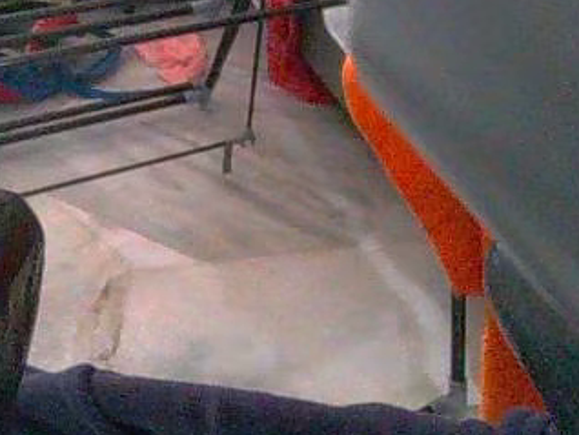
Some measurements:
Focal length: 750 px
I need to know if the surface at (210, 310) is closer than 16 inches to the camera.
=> no
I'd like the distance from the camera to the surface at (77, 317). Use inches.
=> 38.9 inches, roughly.
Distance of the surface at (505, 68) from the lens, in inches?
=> Roughly 2.0 inches from the viewpoint.
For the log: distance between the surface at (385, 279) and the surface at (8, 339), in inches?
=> roughly 41.3 inches
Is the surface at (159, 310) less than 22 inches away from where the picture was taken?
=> no
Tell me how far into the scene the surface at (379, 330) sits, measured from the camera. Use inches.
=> Roughly 41.0 inches.
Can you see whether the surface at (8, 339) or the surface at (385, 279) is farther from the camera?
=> The surface at (385, 279) is the farther one.
